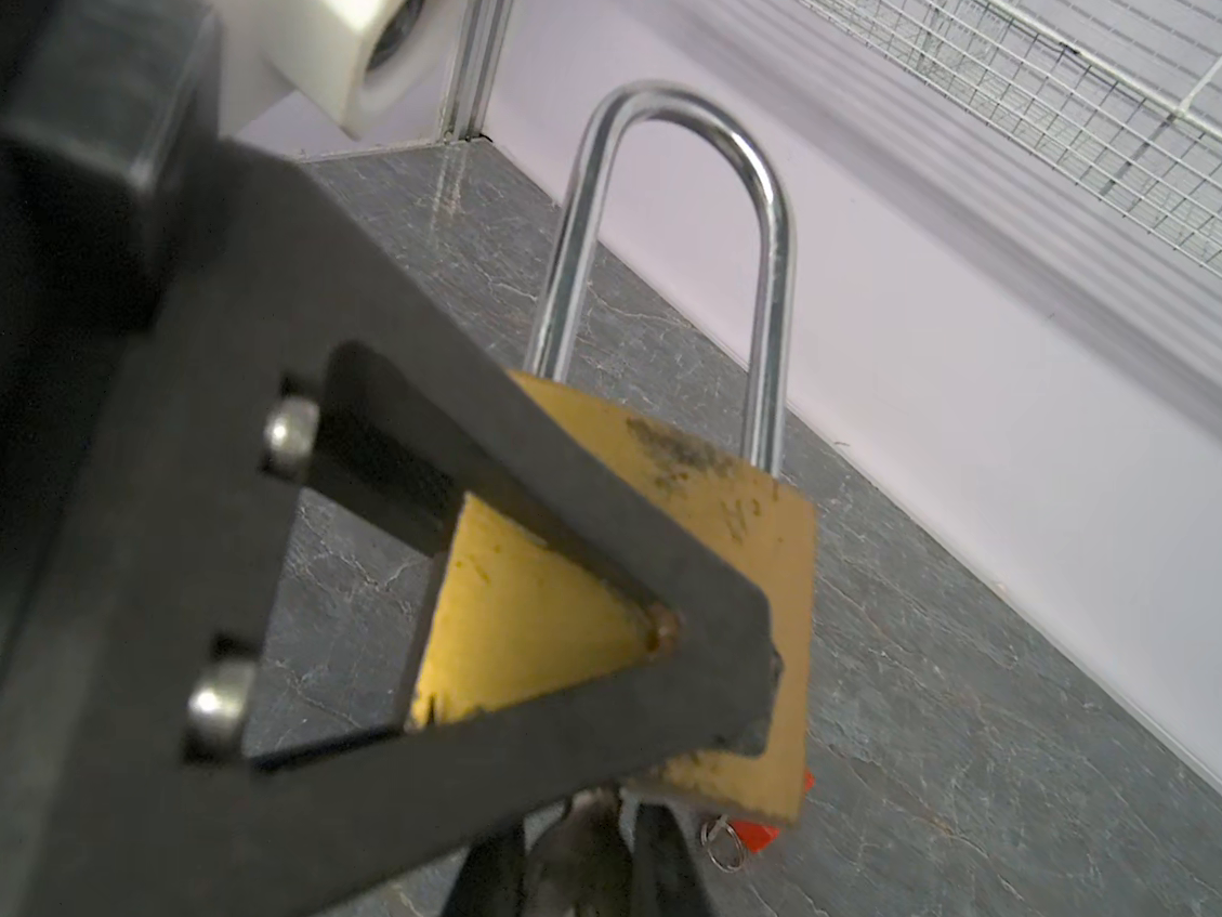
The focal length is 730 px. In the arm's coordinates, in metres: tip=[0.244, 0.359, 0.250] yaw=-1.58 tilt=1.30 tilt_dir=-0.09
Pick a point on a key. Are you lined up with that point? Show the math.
Key: at (578, 889)
Where the gripper would land if lowered straight down: (563, 849)
Gap right in the picture ≈ 0.000 m
Gap up in the picture ≈ -0.006 m
Picture right, in the arm's axes = (cos(yaw), sin(yaw)) = (cos(-1.58), sin(-1.58)) = (-0.009, -1.000)
Picture up, in the arm's axes = (-sin(yaw), cos(yaw)) = (1.000, -0.009)
Move = gap right · picture right + gap up · picture up = 0.000 · (-0.009, -1.000) + (-0.006) · (1.000, -0.009) = (-0.006, 0.000) m
Target = tip + move = (0.244, 0.359) + (-0.006, 0.000) = (0.238, 0.359) m
Distance to move = √((-0.006)² + 0.000²) = 0.006 m
Lined up (within 0.02 m)? 0.006 < 0.02, so yes
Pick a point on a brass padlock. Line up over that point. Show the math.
Brass padlock: at (748, 529)
Where the gripper would land if lowered straight down: (563, 849)
Gap right in the picture ≈ 0.020 m
Gap up in the picture ≈ 0.033 m
Picture right, in the arm's axes = (cos(yaw), sin(yaw)) = (cos(-1.58), sin(-1.58)) = (-0.009, -1.000)
Picture up, in the arm's axes = (-sin(yaw), cos(yaw)) = (1.000, -0.009)
Move = gap right · picture right + gap up · picture up = 0.020 · (-0.009, -1.000) + 0.033 · (1.000, -0.009) = (0.033, -0.020) m
Target = tip + move = (0.244, 0.359) + (0.033, -0.020) = (0.277, 0.339) m
Distance to move = √(0.033² + (-0.020)²) = 0.039 m
Lined up to begin with (within 0.02 m)? 0.039 ≥ 0.02, so no
